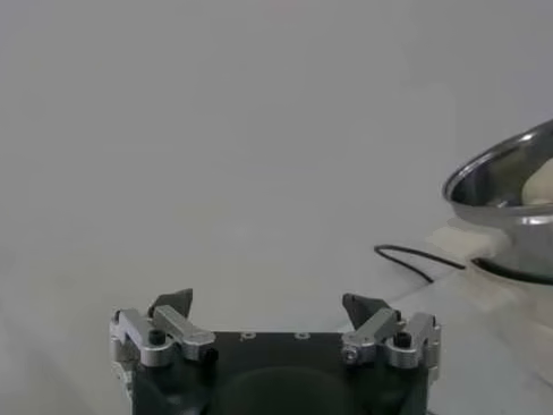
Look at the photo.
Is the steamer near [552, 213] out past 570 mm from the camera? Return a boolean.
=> False
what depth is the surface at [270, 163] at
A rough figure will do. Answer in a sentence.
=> It's 620 mm away.
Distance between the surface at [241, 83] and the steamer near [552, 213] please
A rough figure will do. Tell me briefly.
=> Around 444 mm.
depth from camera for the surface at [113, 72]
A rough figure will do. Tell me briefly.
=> About 558 mm from the camera.
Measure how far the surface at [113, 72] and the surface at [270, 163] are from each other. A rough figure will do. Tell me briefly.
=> Roughly 282 mm.
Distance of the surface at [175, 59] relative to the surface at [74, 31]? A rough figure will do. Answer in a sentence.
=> My estimate is 154 mm.
